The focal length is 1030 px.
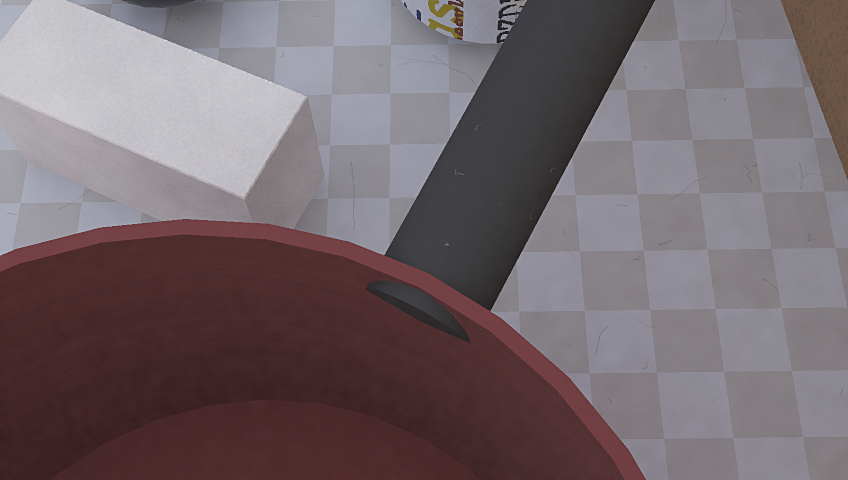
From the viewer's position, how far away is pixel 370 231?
0.286 meters

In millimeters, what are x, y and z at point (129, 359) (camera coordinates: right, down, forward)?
(-64, 26, 225)

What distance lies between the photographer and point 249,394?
0.257 m

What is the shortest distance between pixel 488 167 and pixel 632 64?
0.143 metres

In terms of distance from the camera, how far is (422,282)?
0.577 feet

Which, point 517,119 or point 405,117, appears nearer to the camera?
point 517,119

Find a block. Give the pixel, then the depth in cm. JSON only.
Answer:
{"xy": [154, 120], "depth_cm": 25.4}

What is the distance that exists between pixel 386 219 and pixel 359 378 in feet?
0.211

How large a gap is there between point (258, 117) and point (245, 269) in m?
0.072

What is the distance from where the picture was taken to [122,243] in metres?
0.181

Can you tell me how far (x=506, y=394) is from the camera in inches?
7.45

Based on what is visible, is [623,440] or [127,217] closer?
[623,440]

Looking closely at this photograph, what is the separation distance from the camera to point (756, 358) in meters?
0.268

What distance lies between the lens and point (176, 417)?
0.853 feet

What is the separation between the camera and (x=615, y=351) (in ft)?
0.885

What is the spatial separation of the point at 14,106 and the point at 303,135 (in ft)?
0.239

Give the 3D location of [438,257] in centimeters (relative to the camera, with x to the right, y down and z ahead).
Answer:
(0.2, 0.3, 17.8)
